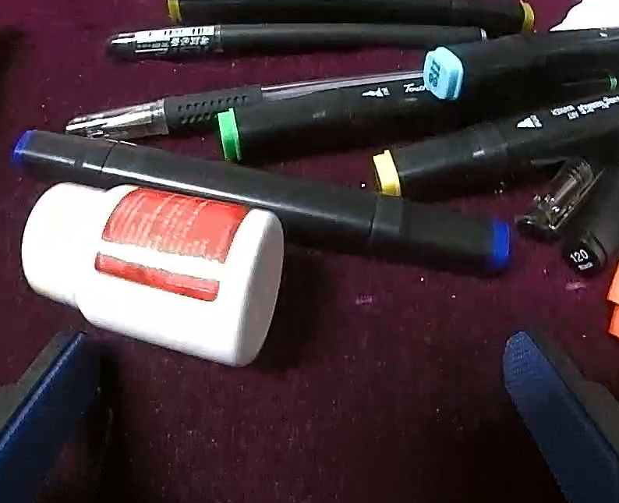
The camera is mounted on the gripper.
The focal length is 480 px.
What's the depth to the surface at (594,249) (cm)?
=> Approx. 11.5 cm
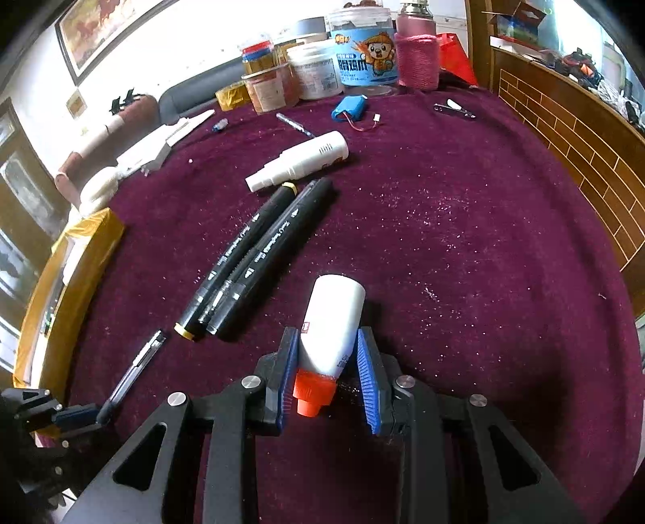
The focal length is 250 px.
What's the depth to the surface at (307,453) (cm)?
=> Approx. 10.1 cm
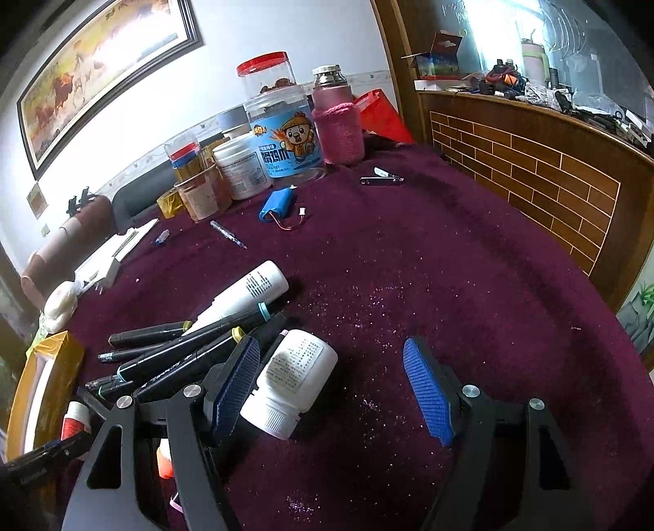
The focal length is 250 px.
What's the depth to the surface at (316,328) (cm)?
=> Approx. 17.6 cm
